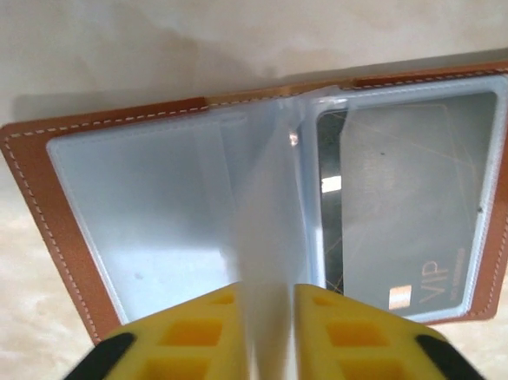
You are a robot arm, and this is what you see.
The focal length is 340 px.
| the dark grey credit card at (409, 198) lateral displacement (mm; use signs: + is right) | +42 |
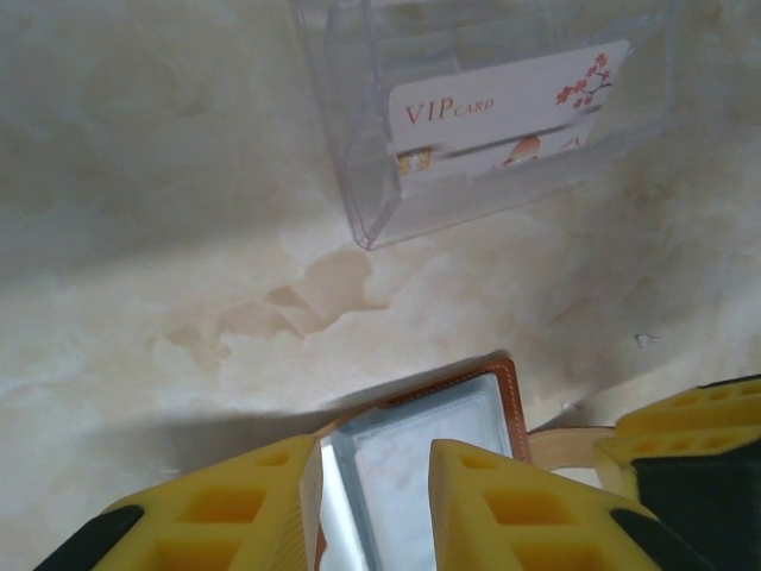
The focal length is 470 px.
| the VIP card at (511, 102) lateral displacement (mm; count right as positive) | +42 |
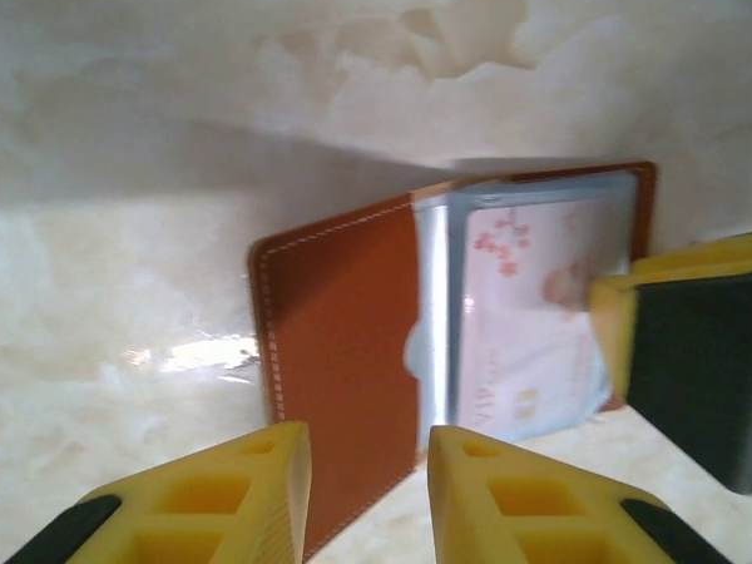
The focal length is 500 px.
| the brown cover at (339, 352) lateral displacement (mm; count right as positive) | -10 |
